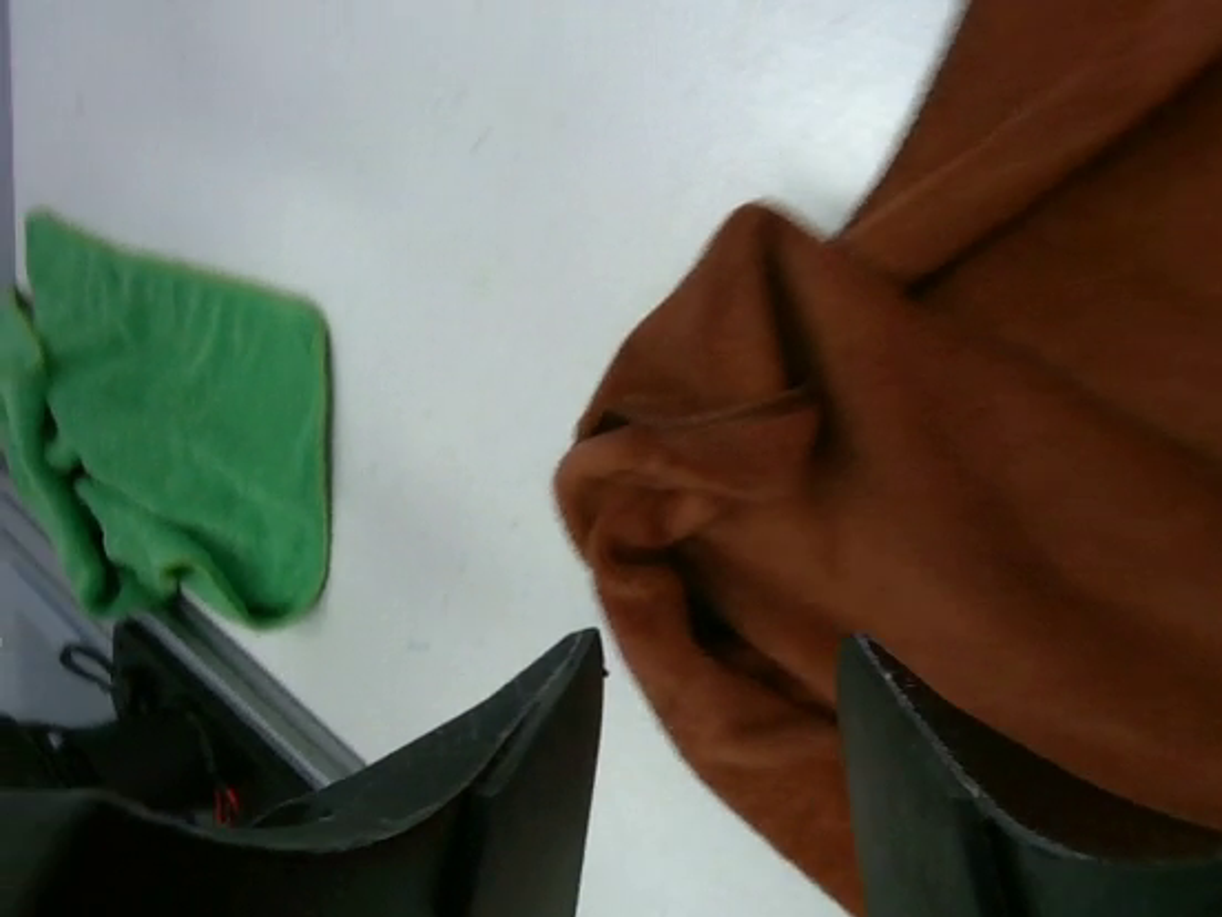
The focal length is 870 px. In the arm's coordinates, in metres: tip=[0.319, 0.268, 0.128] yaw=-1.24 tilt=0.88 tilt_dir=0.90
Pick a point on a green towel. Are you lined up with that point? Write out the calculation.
Green towel: at (164, 386)
Where the gripper would land, going straight down: (916, 563)
Gap right in the image: about -0.402 m
Gap up in the image: about 0.048 m
Image right, in the arm's axes = (cos(yaw), sin(yaw)) = (cos(-1.24), sin(-1.24)) = (0.325, -0.946)
Image up, in the arm's axes = (-sin(yaw), cos(yaw)) = (0.946, 0.325)
Move = gap right * image right + gap up * image up = -0.402 * (0.325, -0.946) + 0.048 * (0.946, 0.325) = (-0.085, 0.396) m
New position = tip + move = (0.319, 0.268) + (-0.085, 0.396) = (0.234, 0.664) m
Length of the move = sqrt((-0.085)^2 + 0.396^2) = 0.405 m
Lined up (within 0.02 m)? 0.405 >= 0.02, so no
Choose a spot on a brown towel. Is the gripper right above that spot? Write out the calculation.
Brown towel: at (1065, 430)
Where the gripper would land, going straight down: (916, 563)
Gap right in the image: about 0.032 m
Gap up in the image: about 0.034 m
Image right, in the arm's axes = (cos(yaw), sin(yaw)) = (cos(-1.24), sin(-1.24)) = (0.325, -0.946)
Image up, in the arm's axes = (-sin(yaw), cos(yaw)) = (0.946, 0.325)
Move = gap right * image right + gap up * image up = 0.032 * (0.325, -0.946) + 0.034 * (0.946, 0.325) = (0.043, -0.019) m
New position = tip + move = (0.319, 0.268) + (0.043, -0.019) = (0.362, 0.249) m
Length of the move = sqrt(0.043^2 + (-0.019)^2) = 0.047 m
Lined up (within 0.02 m)? 0.047 >= 0.02, so no
